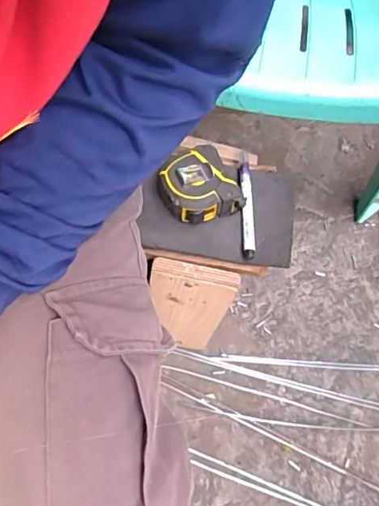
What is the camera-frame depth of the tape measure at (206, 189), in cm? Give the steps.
Edge pixels: (159, 194), (236, 171)
True size across the view: about 8.7 cm
Apparent size = sqrt((236 - 159)^2 + (194 - 171)^2) = 80 px
Focal length: about 470 px
Distance = focal length * true size / apparent size = 470 * 8.7 / 80 = 51.1 cm
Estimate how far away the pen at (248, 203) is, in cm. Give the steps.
Edge pixels: (244, 159), (249, 259)
True size across the view: about 11.2 cm
Apparent size = sqrt((249 - 244)^2 + (259 - 159)^2) = 100 px
Distance = focal length * true size / apparent size = 470 * 11.2 / 100 = 52.6 cm
